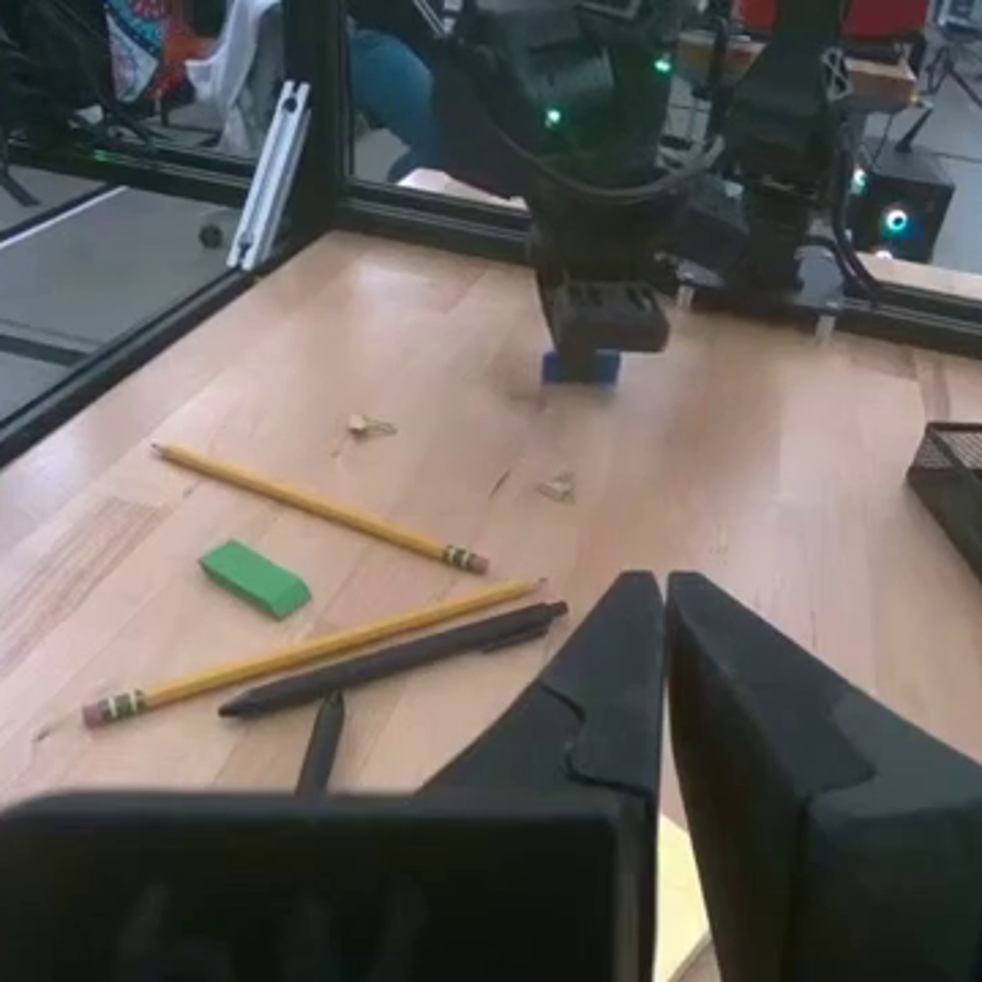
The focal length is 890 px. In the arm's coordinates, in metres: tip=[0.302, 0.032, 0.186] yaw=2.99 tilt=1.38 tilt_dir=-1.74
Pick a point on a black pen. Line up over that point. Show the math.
Black pen: pixel (516, 626)
Spot straight below the gripper: below the picture
Offset right in the picture ~ -0.013 m
Offset up in the picture ~ 0.203 m
Picture right, in the arm's axes = (cos(yaw), sin(yaw)) = (cos(2.99), sin(2.99)) = (-0.989, 0.151)
Picture up, in the arm's axes = (-sin(yaw), cos(yaw)) = (-0.151, -0.989)
Move = offset right * picture right + offset up * picture up = -0.013 * (-0.989, 0.151) + 0.203 * (-0.151, -0.989) = (-0.018, -0.203) m
New position = tip + move = (0.302, 0.032) + (-0.018, -0.203) = (0.284, -0.171) m
Length of the move = sqrt((-0.018)**2 + (-0.203)**2) = 0.204 m
Lined up before the move (within 0.02 m)? 0.204 >= 0.02, so no
